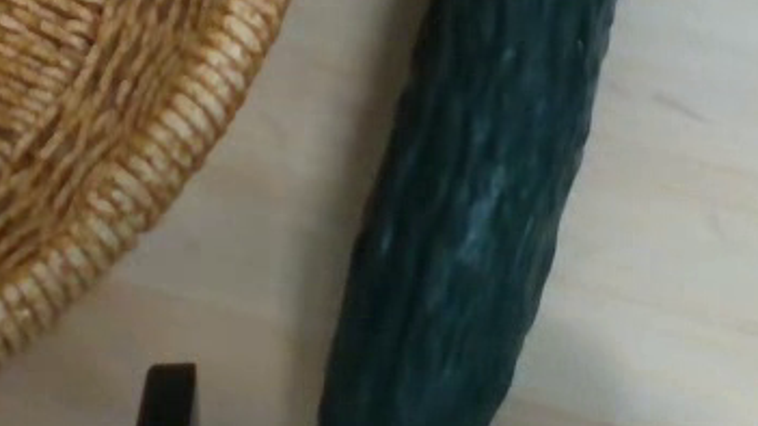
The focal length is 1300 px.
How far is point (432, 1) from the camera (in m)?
0.239
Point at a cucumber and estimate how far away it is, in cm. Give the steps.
Pixel: (486, 163)
Edges: (393, 130), (575, 176)
Apparent size = √((575 - 393)² + (176 - 130)²) = 188 px
Physical size ≈ 3.3 cm
Distance = focal length × physical size / apparent size = 1300 × 3.3 / 188 = 22.8 cm
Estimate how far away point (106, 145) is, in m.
0.257
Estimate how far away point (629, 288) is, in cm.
26.3
